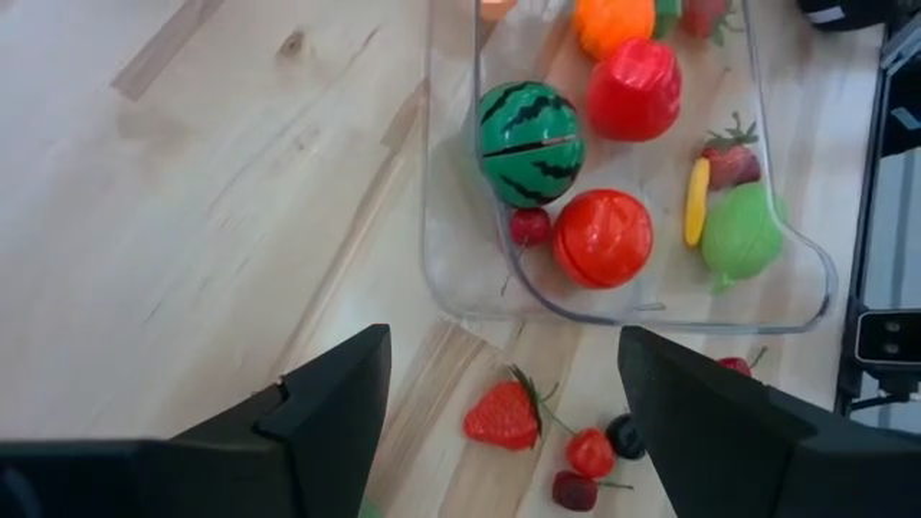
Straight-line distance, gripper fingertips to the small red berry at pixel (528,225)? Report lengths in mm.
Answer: 148
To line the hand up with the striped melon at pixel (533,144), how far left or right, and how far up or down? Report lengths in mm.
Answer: 21 right; 34 up
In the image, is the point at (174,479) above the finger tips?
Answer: no
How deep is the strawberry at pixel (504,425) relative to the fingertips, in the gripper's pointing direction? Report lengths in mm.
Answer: 83
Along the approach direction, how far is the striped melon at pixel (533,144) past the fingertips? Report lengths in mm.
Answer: 124
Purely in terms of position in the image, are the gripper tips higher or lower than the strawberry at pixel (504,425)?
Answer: higher
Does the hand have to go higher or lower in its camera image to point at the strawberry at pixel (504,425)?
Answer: down
